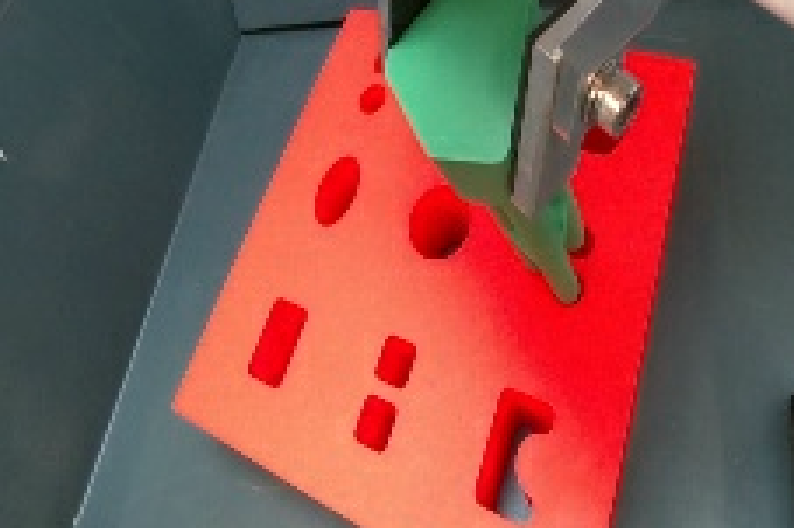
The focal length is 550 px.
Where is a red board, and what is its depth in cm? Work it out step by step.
Pixel: (376, 340)
Opposite edges: (228, 280), (640, 359)
Size in pixels = sqrt((640 - 228)**2 + (359 - 280)**2) = 420 px
Real size ~ 23.0 cm
Distance from the camera = focal length * real size / size in pixels = 550 * 23.0 / 420 = 30.1 cm
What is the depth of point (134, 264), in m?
0.394
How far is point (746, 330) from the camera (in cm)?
28.6
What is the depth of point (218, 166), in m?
0.437
